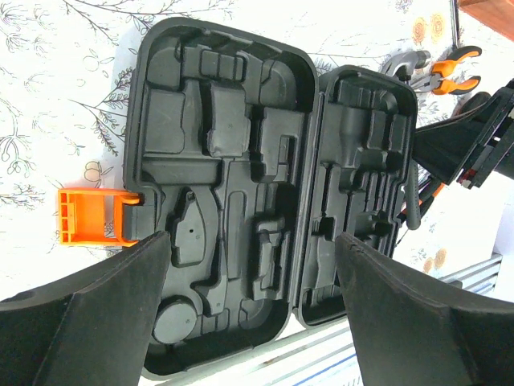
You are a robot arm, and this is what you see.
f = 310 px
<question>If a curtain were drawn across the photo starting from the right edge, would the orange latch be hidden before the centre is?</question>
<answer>no</answer>
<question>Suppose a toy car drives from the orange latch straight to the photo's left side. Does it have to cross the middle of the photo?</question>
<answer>no</answer>
